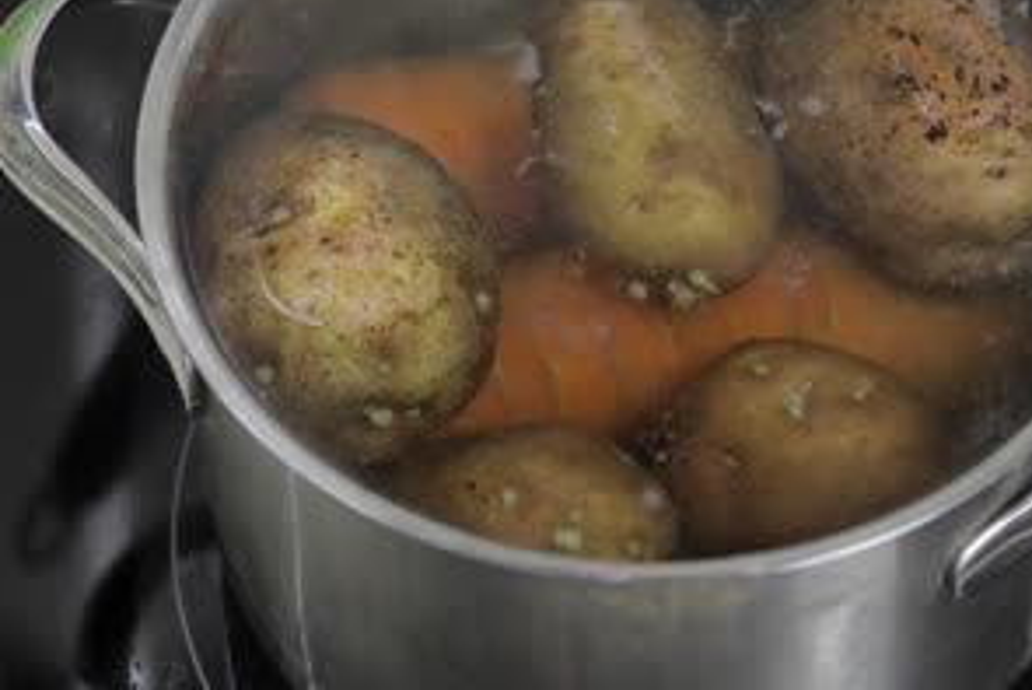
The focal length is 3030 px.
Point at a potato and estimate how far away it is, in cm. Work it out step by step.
Position in the image: (348, 281)
Endpoints: (260, 124), (428, 429)
Apparent size = sqrt((428 - 260)**2 + (429 - 124)**2) = 348 px
Actual size ~ 7.2 cm
Depth = focal length * actual size / apparent size = 3030 * 7.2 / 348 = 62.7 cm
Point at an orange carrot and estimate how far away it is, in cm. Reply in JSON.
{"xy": [666, 348], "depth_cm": 64.1}
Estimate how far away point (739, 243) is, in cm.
64.7
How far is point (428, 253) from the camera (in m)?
0.629
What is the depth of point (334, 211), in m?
0.626
